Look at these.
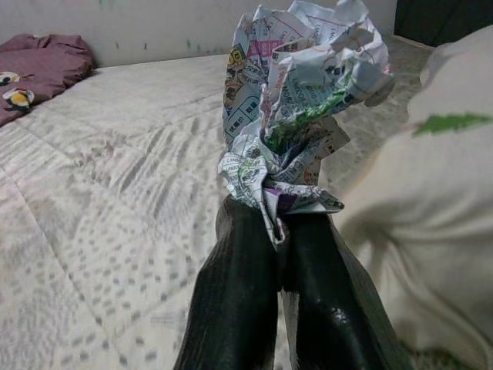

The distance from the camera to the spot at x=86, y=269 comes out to 32.6 cm.
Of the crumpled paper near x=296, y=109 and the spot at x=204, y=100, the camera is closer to the crumpled paper near x=296, y=109.
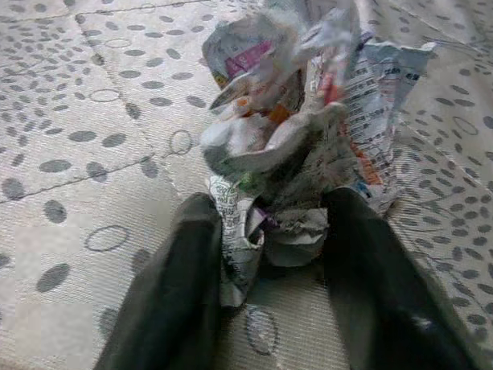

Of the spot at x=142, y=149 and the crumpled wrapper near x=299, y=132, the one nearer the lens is the crumpled wrapper near x=299, y=132.
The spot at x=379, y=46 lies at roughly 10.7 cm from the camera.
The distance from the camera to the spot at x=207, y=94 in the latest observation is 12.7 cm.
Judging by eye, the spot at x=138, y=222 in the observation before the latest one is 38.6 cm from the camera.
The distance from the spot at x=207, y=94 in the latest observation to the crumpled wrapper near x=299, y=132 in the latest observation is 6.0 cm.
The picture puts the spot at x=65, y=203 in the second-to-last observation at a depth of 44.5 cm.
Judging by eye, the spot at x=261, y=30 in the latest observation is 8.9 cm from the camera.
